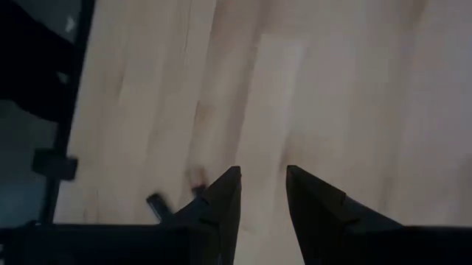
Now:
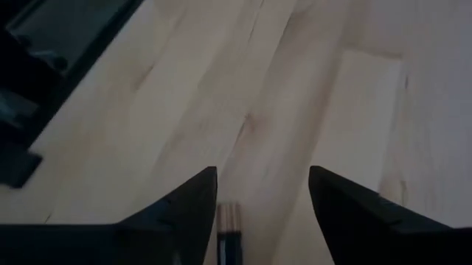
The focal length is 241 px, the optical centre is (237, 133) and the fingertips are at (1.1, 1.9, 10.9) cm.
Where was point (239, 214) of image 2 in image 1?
[203, 174]
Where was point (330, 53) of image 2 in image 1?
[249, 40]
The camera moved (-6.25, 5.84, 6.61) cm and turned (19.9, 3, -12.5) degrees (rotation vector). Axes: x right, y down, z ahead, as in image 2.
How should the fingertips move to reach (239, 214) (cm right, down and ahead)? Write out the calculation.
In image 1: (203, 174)
Lens distortion: small
Corrected for the turn = (203, 174) rotated by (-19.9, -3, 12.5) degrees = (166, 258)
Parallax in x = 166 - 239 = -73 px
Pixels from centre = 166 - 237 = -71 px
Depth = (focal length * move right - pixels from centre * move ahead) / parallax = (241 * (-6.25) - (-71) * 6.61) / (-73) = (-1506.25 - (-469.31)) / (-73) = -1036.94 / (-73) = 14.2 cm
Right of the camera = (x - centre x) * depth / focal length = (239 - 237) * 14.2 / 241 = 0.1 cm
Down from the camera = (y - centre y) * depth / focal length = (214 - 133) * 14.2 / 241 = 4.8 cm
From the fingertips = (right, down, depth) - fingertips = (0.1, 4.8, 14.2) - (1.1, 1.9, 10.9) = (-1.0, 2.9, 3.3) cm
Between the fingers? no
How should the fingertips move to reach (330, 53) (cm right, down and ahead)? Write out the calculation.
In image 1: (249, 40)
Lens distortion: small
Corrected for the turn = (249, 40) rotated by (-19.9, -3, 12.5) degrees = (246, 131)
Parallax in x = 246 - 330 = -84 px
Pixels from centre = 246 - 237 = 9 px
Depth = (focal length * move right - pixels from centre * move ahead) / parallax = (241 * (-6.25) - 9 * 6.61) / (-84) = (-1506.25 - 59.49) / (-84) = -1565.74 / (-84) = 18.6 cm
Right of the camera = (x - centre x) * depth / focal length = (330 - 237) * 18.6 / 241 = 7.2 cm
Down from the camera = (y - centre y) * depth / focal length = (53 - 133) * 18.6 / 241 = -6.2 cm
From the fingertips = (right, down, depth) - fingertips = (7.2, -6.2, 18.6) - (1.1, 1.9, 10.9) = (6.1, -8.1, 7.7) cm
Between the fingers? no
